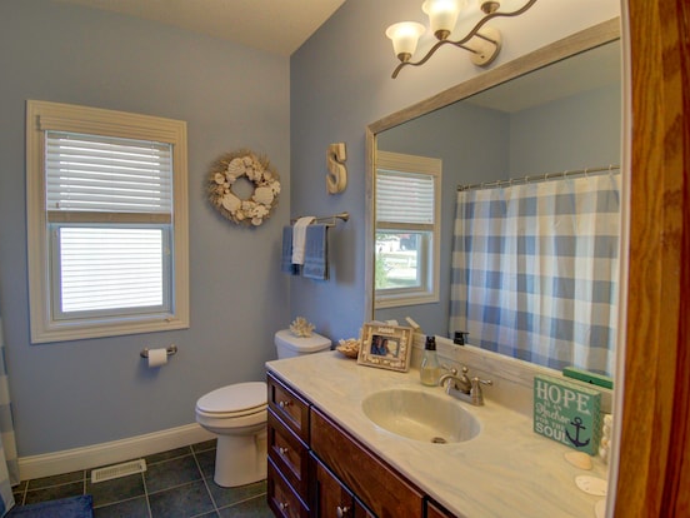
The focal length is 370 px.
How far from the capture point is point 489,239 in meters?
1.38

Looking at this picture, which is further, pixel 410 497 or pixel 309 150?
pixel 309 150

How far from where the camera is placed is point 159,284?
2443 millimetres

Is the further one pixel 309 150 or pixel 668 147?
pixel 309 150

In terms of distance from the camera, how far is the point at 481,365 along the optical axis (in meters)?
1.36

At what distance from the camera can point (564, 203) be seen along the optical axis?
1137mm

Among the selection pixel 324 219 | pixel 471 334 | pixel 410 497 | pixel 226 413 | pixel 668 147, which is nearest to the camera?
pixel 668 147

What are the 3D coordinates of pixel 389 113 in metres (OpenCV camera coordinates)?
(0.22, -0.71, 1.80)

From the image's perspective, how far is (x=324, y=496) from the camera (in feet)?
4.28

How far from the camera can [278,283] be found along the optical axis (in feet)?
9.22

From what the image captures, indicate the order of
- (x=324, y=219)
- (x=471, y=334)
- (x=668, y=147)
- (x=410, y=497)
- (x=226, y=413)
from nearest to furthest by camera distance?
(x=668, y=147), (x=410, y=497), (x=471, y=334), (x=226, y=413), (x=324, y=219)

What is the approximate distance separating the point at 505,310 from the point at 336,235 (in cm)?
114

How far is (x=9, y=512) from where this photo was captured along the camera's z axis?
5.91 ft

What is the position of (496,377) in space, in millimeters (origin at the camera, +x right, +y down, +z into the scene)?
(537, 419, 1307)

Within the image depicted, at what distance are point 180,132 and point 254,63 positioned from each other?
2.50ft

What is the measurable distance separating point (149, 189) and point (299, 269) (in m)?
1.10

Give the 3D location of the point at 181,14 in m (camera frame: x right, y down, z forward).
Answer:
(-1.00, -1.50, 2.24)

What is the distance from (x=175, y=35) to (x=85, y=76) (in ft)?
2.03

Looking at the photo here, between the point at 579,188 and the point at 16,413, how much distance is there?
2.93m

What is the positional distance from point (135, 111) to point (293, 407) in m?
2.03

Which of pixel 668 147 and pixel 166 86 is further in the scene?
pixel 166 86

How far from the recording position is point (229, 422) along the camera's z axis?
1.93 m

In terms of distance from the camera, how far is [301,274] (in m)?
2.43
